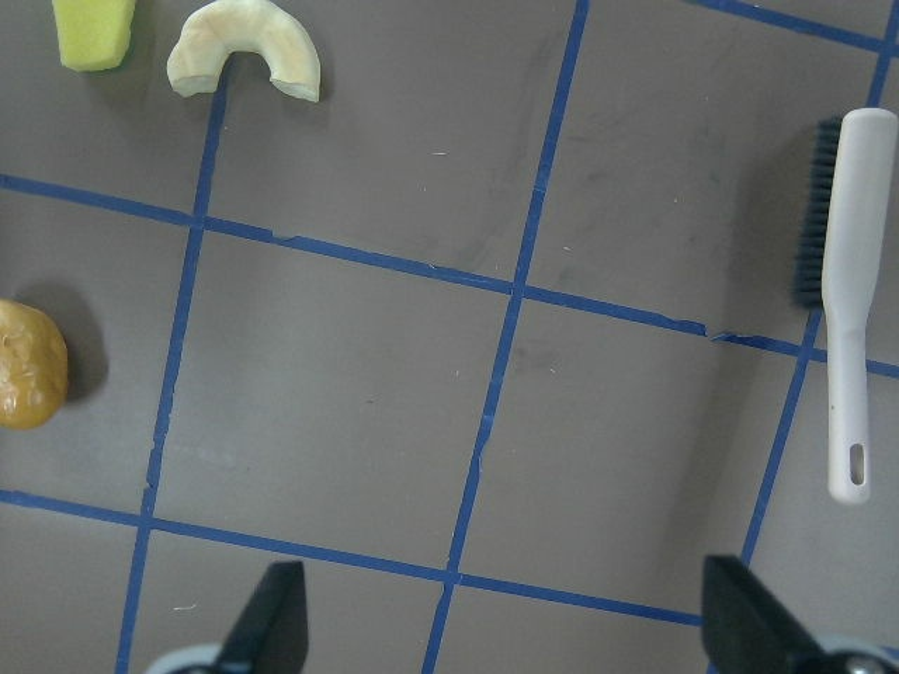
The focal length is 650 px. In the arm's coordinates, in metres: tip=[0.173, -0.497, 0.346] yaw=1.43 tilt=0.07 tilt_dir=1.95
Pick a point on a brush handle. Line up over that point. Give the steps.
Brush handle: at (865, 153)
Going straight down, the gripper lands at: (443, 384)
Gap right in the image ≈ 0.293 m
Gap up in the image ≈ 0.159 m
Image right, in the arm's axes = (cos(yaw), sin(yaw)) = (cos(1.43), sin(1.43)) = (0.140, 0.990)
Image up, in the arm's axes = (-sin(yaw), cos(yaw)) = (-0.990, 0.140)
Move = gap right · image right + gap up · image up = 0.293 · (0.140, 0.990) + 0.159 · (-0.990, 0.140) = (-0.116, 0.312) m
Target = tip + move = (0.173, -0.497) + (-0.116, 0.312) = (0.057, -0.185) m
Length of the move = √((-0.116)² + 0.312²) = 0.333 m
Lined up to begin with (within 0.02 m)? 0.333 ≥ 0.02, so no
